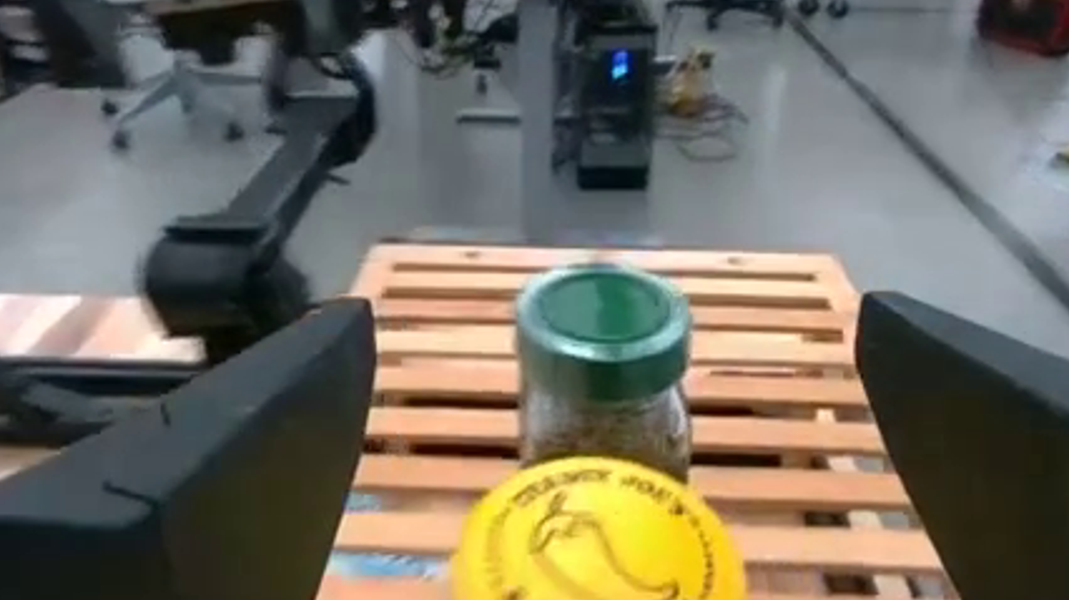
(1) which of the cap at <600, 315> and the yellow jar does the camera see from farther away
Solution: the cap
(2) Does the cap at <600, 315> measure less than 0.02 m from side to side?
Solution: no
